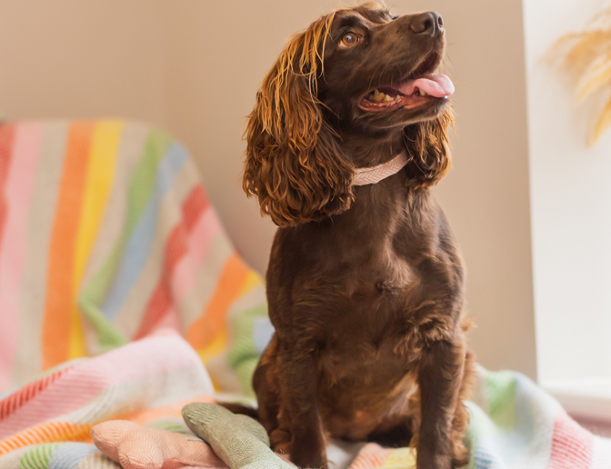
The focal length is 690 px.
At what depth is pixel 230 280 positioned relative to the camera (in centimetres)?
203

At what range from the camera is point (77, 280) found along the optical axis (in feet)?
6.60

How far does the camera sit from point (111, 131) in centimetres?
217

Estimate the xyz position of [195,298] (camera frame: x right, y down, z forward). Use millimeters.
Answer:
(-319, 187, 2039)

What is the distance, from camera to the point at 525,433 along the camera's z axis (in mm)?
1307

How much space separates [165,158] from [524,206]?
115cm

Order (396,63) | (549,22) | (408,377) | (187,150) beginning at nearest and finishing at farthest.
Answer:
(396,63), (408,377), (549,22), (187,150)

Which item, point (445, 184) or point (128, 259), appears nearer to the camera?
point (445, 184)

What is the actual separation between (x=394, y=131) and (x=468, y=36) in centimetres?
62

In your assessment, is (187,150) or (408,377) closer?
(408,377)

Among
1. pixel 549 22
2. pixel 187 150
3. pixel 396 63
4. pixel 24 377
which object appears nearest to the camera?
pixel 396 63

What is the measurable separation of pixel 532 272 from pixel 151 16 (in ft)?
5.67

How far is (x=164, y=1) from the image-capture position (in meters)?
2.56

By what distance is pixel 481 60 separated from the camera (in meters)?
1.54

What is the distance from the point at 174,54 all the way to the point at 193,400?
4.82ft

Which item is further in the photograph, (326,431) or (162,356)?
(162,356)

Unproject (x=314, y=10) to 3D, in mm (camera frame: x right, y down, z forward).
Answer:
(24, -613, 1910)

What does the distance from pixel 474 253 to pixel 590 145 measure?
359mm

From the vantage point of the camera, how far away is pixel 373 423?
1256 millimetres

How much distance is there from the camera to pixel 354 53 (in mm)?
1024

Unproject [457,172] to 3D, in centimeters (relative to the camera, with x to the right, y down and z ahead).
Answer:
(36, -15, 161)

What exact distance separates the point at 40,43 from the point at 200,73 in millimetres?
524

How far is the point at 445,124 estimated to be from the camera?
1.11 metres
